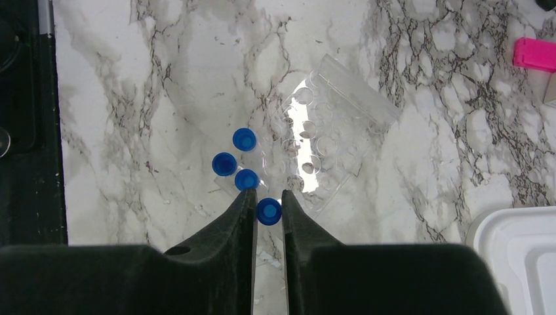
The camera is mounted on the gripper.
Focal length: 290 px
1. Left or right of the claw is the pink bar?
From what I can see, right.
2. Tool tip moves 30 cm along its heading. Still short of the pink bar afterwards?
Nope.
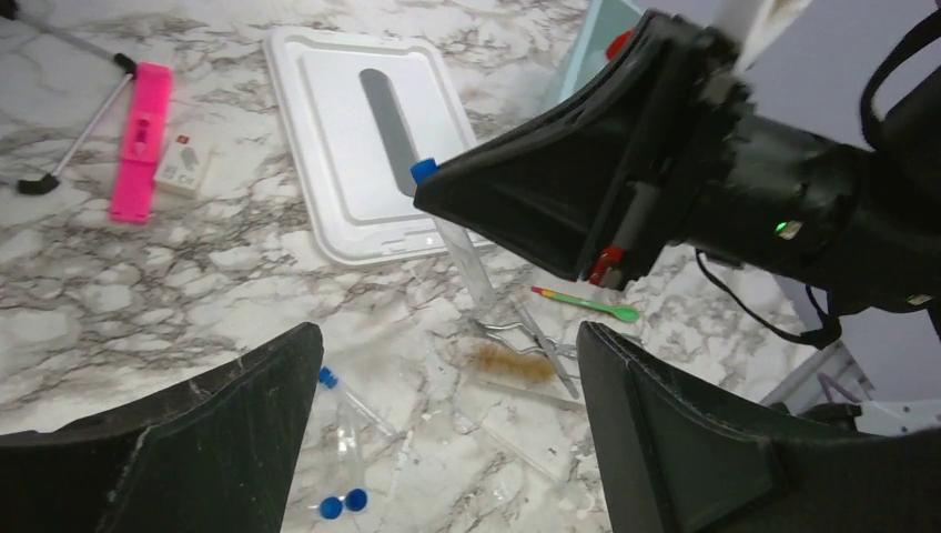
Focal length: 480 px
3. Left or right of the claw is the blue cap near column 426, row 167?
From what I can see, left.
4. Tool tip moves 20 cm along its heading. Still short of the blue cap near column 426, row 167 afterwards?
Nope.
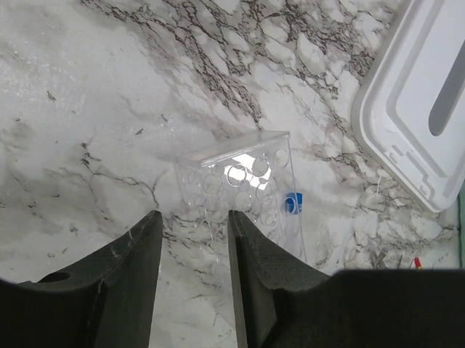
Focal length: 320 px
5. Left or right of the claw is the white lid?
From what I can see, right.
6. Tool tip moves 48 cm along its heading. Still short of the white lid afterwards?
Nope.
